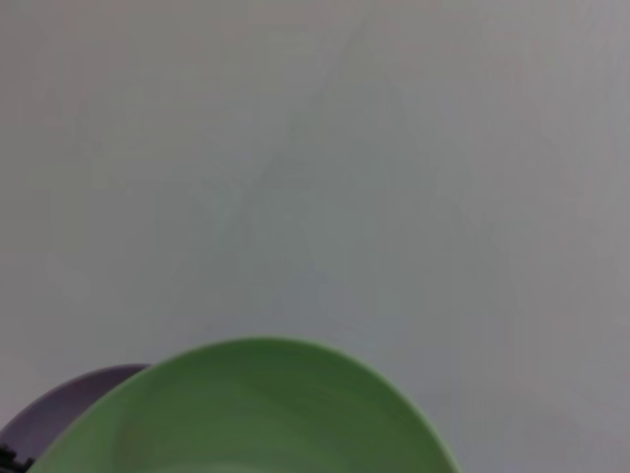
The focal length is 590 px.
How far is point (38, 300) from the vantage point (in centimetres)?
64.1

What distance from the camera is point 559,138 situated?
2.084 feet

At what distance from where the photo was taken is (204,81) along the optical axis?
72.4cm

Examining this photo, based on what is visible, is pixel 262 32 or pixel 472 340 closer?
pixel 472 340

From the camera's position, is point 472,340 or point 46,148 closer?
point 472,340

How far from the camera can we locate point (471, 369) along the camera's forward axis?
56.3cm

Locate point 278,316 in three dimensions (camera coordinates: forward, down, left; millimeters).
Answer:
(607, 80, 45)

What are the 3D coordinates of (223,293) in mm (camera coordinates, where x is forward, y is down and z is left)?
(623, 58, 102)

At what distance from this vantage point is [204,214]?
66.1cm

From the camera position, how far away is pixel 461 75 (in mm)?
682

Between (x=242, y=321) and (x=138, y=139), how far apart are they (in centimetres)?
26.0

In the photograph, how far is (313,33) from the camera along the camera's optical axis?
2.397 ft

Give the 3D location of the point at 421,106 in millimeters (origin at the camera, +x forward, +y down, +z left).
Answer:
(675, -148, -113)

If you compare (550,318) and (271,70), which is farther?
(271,70)

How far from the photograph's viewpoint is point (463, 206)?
2.046 feet

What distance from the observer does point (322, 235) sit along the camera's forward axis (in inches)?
25.00

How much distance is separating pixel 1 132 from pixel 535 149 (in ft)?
2.034

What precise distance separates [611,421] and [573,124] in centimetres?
30.2

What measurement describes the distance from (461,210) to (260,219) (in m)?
0.215

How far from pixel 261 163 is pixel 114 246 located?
0.609 ft

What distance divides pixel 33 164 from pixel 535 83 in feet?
1.901
